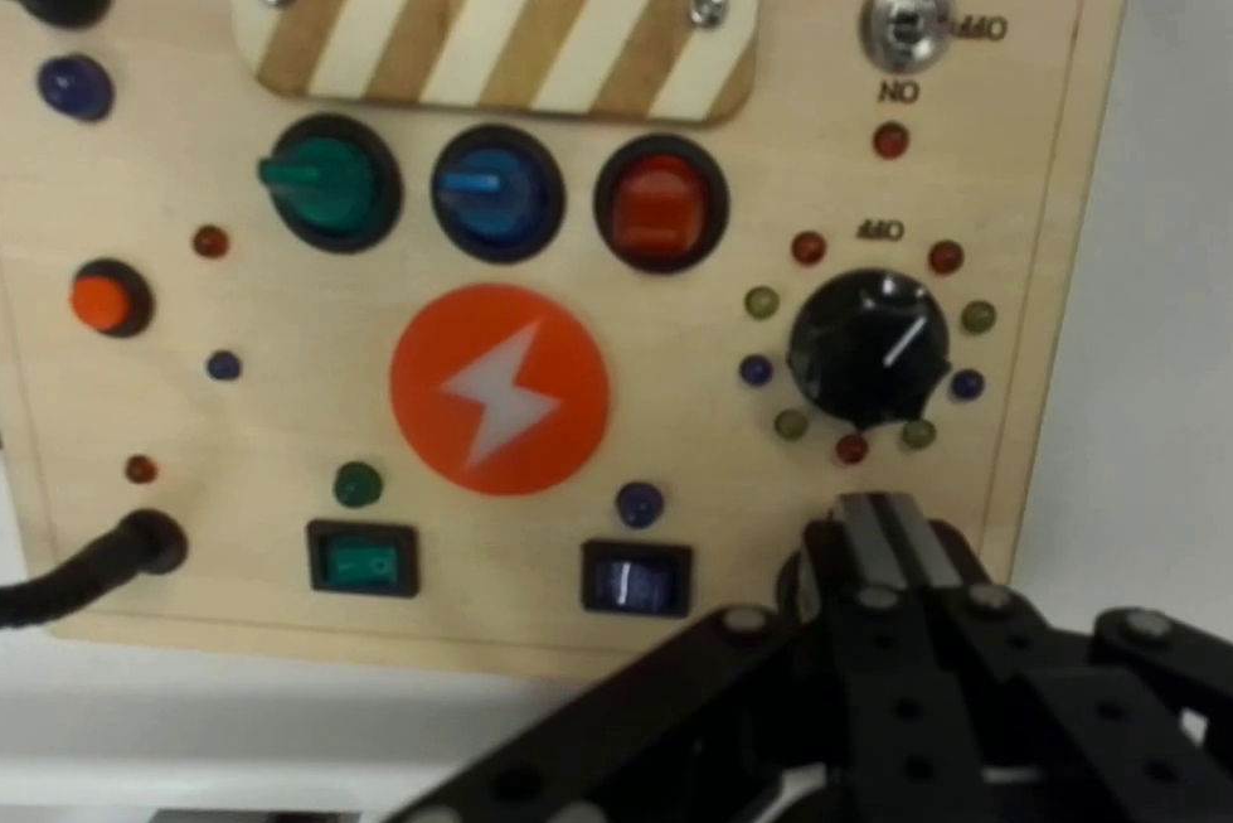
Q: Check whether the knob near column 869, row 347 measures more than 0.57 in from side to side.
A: yep
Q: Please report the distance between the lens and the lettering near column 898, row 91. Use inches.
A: 5.7 in
